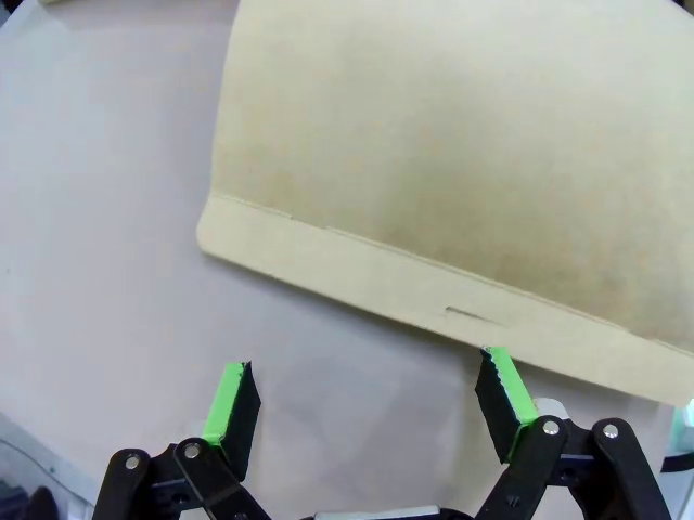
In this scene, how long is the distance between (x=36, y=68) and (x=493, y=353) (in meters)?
0.350

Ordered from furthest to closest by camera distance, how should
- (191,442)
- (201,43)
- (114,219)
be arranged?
(201,43) > (114,219) > (191,442)

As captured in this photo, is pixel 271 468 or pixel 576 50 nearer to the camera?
pixel 576 50

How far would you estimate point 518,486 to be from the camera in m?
0.069

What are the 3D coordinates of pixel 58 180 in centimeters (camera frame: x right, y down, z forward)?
(-16.8, -5.0, 18.2)

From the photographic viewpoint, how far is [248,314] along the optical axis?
167 millimetres

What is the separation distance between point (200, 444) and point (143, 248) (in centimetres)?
11.4

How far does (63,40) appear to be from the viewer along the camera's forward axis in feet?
0.690

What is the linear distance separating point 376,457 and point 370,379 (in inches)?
1.36

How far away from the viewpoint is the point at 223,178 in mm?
166

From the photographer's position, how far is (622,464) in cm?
6.9

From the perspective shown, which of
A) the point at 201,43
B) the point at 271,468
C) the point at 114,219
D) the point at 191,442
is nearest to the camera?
the point at 191,442

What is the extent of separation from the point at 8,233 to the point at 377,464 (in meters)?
0.243

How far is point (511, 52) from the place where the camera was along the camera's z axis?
0.379 feet

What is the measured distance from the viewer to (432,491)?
15.0 cm

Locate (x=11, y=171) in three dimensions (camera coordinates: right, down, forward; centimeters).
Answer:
(-21.9, -6.1, 18.4)

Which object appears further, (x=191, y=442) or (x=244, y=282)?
(x=244, y=282)

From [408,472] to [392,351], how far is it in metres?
0.054

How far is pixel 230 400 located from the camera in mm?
115

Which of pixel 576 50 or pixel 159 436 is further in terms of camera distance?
pixel 159 436

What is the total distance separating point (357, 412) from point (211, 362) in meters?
0.066

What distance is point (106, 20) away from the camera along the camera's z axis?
0.213 m

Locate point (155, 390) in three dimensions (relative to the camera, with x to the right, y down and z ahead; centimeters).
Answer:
(-8.7, 5.7, 15.8)
